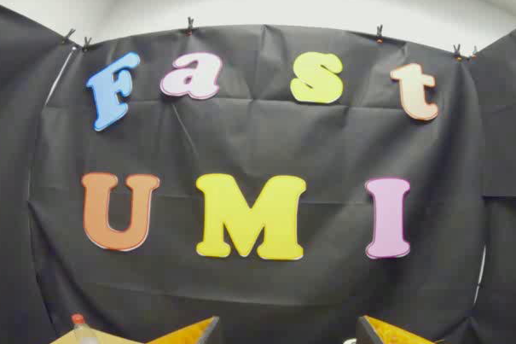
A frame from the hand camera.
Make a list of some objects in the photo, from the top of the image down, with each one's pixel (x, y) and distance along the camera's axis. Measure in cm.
1. blue letter F: [115, 78]; 86.1 cm
2. orange letter U: [98, 187]; 81.2 cm
3. purple letter I: [388, 194]; 86.4 cm
4. yellow letter M: [274, 212]; 85.3 cm

